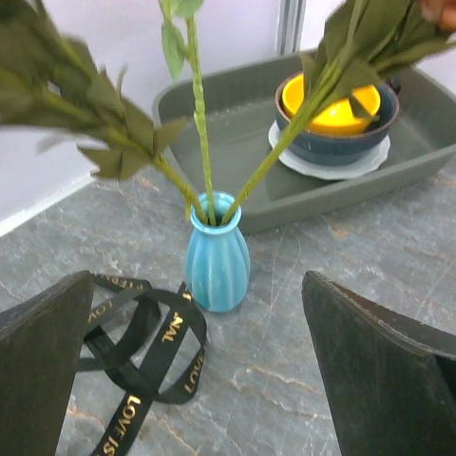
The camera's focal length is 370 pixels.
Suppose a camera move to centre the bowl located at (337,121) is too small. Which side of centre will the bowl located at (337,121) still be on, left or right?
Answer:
right
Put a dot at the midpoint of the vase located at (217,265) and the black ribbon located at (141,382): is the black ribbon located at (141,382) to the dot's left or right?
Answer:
left
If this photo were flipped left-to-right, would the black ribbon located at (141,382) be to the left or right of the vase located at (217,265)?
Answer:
right
